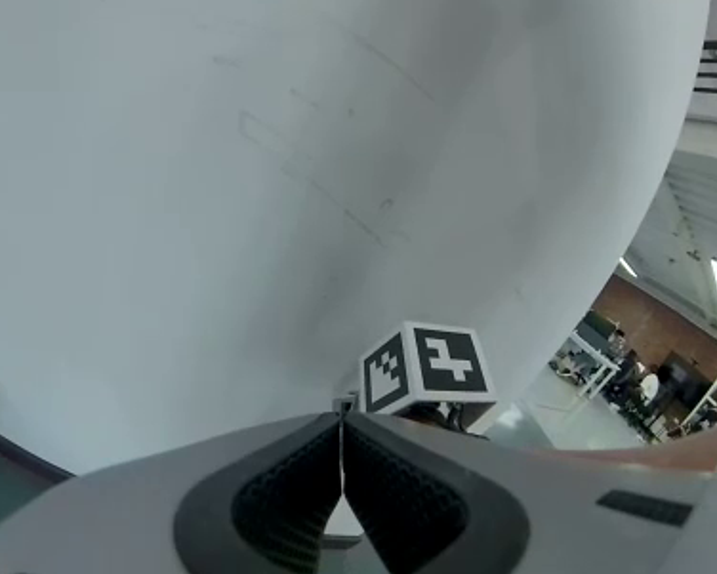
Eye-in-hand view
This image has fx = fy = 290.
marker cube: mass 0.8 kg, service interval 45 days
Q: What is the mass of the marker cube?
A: The marker cube has a mass of 0.8 kg.
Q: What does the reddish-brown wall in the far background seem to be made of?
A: It seems to be made of brick.
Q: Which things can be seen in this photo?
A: Gripper fingers, a marker cube, a large pale surface, a brick wall, ceiling lights, people and desks
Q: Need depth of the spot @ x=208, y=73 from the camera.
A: 19.3 centimetres
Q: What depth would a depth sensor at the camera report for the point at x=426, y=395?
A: 19.7 centimetres
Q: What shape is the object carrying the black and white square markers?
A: A cube
